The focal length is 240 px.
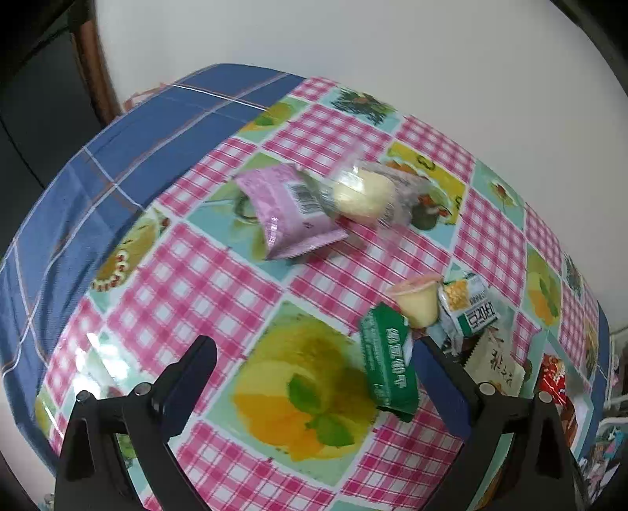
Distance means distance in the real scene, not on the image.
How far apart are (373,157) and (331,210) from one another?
0.111 meters

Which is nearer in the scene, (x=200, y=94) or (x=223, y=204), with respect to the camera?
(x=223, y=204)

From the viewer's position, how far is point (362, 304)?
19.6cm

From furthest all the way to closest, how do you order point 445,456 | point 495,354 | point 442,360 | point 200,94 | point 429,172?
point 200,94
point 429,172
point 495,354
point 445,456
point 442,360

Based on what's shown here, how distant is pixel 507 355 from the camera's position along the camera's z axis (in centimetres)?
17.2

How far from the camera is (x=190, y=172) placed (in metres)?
0.231

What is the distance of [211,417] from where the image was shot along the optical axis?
145 millimetres

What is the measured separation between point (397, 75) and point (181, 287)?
1.329 ft

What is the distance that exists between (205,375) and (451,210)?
0.287m

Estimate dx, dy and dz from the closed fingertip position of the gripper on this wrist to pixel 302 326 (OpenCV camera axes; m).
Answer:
(-0.008, 0.008, 0.053)

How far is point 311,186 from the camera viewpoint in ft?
0.775

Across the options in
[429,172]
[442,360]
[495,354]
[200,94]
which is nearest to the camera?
[442,360]

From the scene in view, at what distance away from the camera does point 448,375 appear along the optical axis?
0.241 ft

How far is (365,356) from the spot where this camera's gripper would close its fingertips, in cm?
6.2

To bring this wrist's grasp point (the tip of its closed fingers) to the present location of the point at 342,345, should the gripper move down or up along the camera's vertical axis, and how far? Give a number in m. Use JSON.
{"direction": "down", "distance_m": 0.024}

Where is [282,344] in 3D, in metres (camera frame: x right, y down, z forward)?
(-0.023, 0.056, 0.175)

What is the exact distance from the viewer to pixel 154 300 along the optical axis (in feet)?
0.568

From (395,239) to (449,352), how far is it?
4.78 inches

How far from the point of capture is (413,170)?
26.1 cm

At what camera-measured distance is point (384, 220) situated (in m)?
0.189

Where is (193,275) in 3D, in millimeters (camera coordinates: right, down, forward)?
(-101, 4, 187)

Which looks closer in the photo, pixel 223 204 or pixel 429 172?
pixel 223 204

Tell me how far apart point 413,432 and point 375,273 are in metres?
0.145

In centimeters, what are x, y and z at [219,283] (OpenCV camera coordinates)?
(-7.6, 1.0, 18.7)

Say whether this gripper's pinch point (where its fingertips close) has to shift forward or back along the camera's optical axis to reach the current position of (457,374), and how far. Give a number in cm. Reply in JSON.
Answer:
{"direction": "back", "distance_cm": 5.7}

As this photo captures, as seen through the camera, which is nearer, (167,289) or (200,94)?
(167,289)

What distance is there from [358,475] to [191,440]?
133mm
